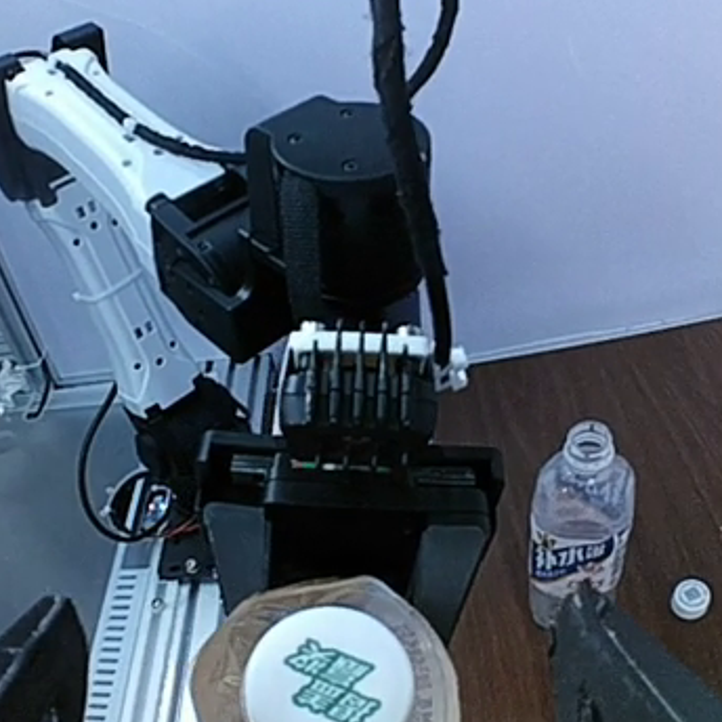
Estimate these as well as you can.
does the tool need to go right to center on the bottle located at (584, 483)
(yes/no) yes
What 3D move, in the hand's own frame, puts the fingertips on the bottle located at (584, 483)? It's 0.164 m to the right, 0.195 m down and 0.244 m forward.
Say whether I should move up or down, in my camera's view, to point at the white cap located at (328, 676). That's a move down.
